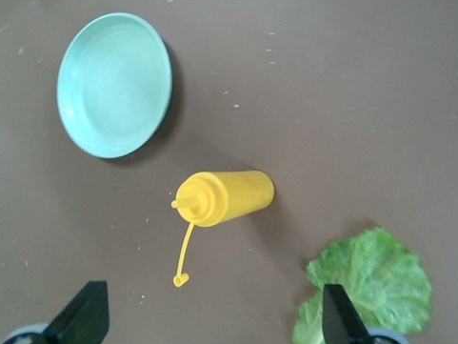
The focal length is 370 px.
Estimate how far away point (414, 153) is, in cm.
37.9
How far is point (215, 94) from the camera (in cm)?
47.0
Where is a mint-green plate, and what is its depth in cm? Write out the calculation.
Location: (114, 82)
Opposite edges: (114, 13), (114, 156)
Apparent size = 156 − 13 = 143 px
Actual size ≈ 19.7 cm
Distance = focal length × actual size ÷ apparent size = 370 × 19.7 ÷ 143 = 51.0 cm
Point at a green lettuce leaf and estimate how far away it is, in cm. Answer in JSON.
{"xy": [384, 279], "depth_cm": 37.4}
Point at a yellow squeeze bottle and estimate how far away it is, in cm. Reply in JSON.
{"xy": [212, 198], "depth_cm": 30.5}
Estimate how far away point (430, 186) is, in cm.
37.3
